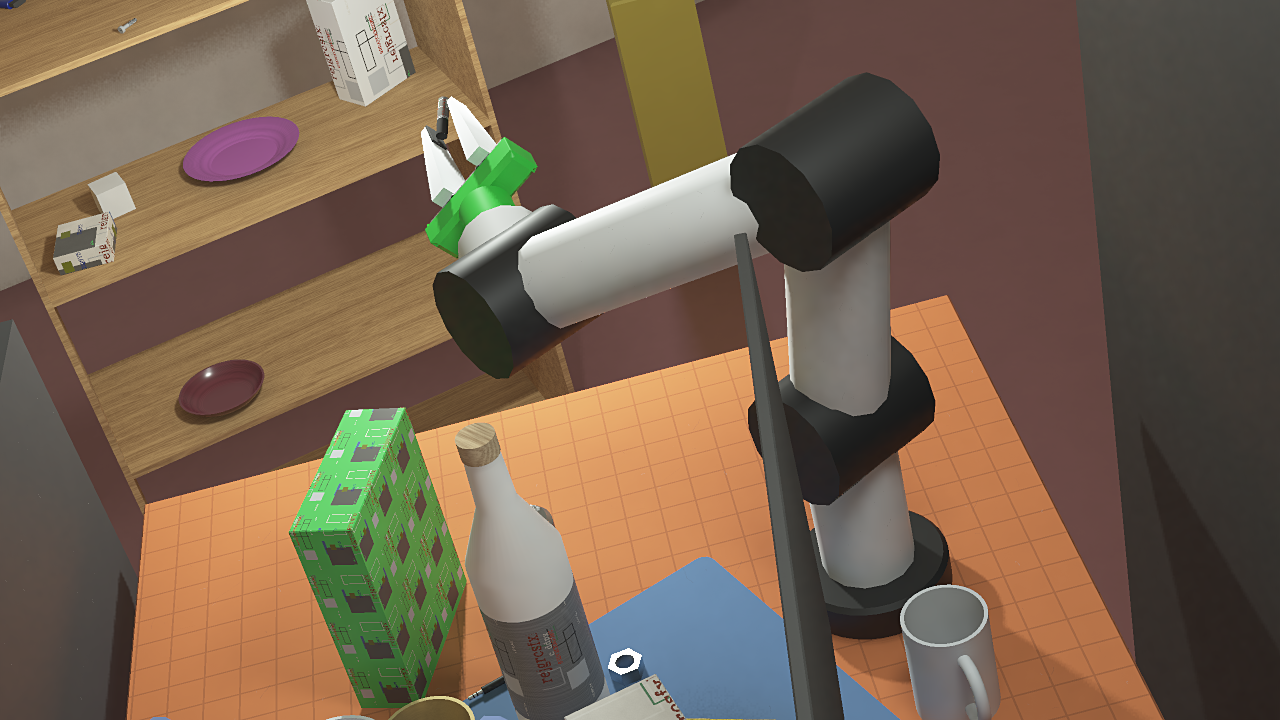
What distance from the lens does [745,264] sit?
4.002ft

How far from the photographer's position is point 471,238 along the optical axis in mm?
1628

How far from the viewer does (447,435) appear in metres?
1.97

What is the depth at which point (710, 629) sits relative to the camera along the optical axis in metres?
1.68

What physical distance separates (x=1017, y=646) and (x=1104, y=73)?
541 mm

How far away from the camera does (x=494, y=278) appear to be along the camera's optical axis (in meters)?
1.55

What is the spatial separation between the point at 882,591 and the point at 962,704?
0.14 meters

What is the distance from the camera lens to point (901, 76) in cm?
380.6

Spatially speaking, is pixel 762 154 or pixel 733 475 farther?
pixel 733 475

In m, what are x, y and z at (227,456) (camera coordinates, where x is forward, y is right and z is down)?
(3.276, -0.672, 0.157)

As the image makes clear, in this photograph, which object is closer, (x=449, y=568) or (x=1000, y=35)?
(x=449, y=568)

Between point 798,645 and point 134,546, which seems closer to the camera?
point 798,645

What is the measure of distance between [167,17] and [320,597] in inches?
44.51

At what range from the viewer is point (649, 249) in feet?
4.84

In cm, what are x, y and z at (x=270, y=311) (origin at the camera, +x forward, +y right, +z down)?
(302.5, -55.6, -7.3)

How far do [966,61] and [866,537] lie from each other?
2.35 m

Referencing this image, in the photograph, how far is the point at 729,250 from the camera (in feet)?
4.73
